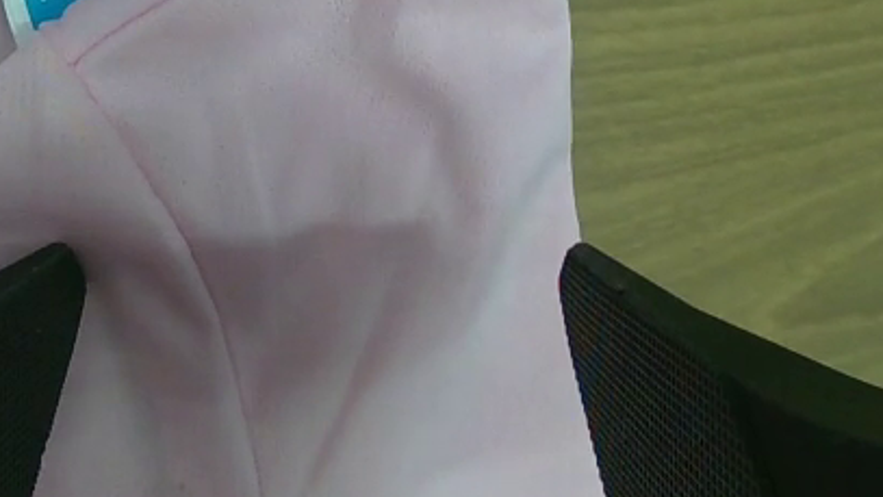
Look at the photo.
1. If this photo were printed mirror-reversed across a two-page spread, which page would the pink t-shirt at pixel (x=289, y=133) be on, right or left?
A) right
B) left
A) right
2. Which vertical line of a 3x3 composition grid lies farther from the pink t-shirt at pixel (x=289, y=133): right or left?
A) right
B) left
A) right
